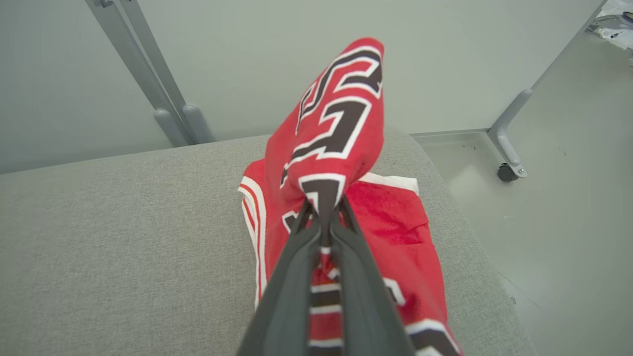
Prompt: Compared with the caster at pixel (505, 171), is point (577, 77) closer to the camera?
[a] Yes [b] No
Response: [b] No

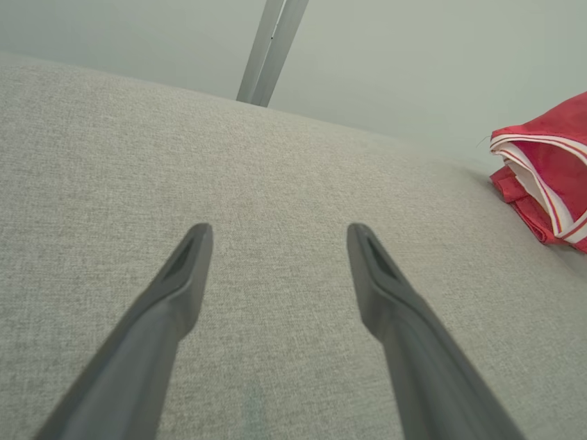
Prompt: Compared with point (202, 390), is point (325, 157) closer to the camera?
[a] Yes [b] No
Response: [b] No

